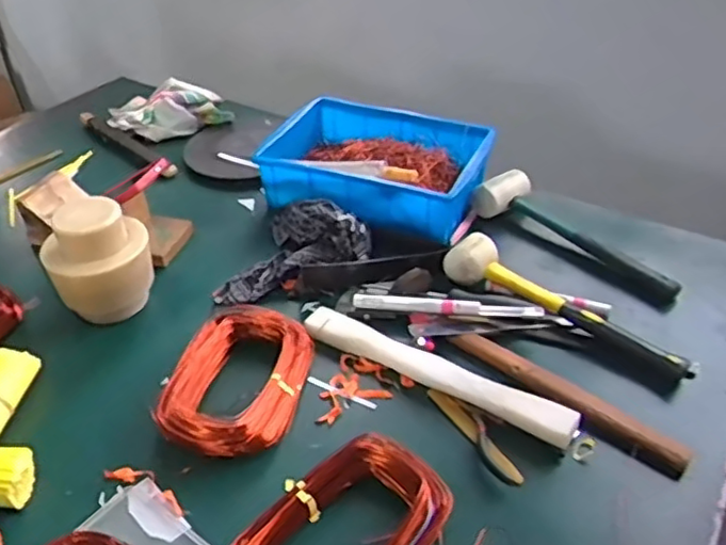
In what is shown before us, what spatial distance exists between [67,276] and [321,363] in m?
0.288

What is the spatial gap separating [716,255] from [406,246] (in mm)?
423

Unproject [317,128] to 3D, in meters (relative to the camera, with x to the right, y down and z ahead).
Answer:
(-0.074, -0.231, 1.083)

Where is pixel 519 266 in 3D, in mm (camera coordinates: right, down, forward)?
(210, -9, 903)

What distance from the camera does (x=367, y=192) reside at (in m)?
0.892

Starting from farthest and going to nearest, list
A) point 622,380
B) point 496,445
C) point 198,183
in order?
point 198,183 > point 622,380 > point 496,445

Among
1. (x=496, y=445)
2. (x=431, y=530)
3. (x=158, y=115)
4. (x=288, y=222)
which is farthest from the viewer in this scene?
(x=158, y=115)

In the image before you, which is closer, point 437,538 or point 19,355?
point 437,538

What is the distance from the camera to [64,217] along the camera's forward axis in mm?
722

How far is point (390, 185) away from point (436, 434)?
34.4 cm

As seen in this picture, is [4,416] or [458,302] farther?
[458,302]

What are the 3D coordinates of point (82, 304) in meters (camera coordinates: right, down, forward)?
(-0.308, 0.035, 0.741)

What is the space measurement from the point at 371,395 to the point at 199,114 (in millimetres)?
696

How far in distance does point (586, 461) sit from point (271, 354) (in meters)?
0.332

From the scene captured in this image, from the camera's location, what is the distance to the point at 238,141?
3.667 ft

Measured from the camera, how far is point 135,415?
68.0cm

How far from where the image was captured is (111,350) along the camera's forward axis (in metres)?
0.768

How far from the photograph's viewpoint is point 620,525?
59.1cm

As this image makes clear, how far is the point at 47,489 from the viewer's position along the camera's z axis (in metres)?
0.612

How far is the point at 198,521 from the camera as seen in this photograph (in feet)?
1.902

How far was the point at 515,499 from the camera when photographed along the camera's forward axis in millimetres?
596

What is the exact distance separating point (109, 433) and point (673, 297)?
0.654m

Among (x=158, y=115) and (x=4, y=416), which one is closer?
(x=4, y=416)
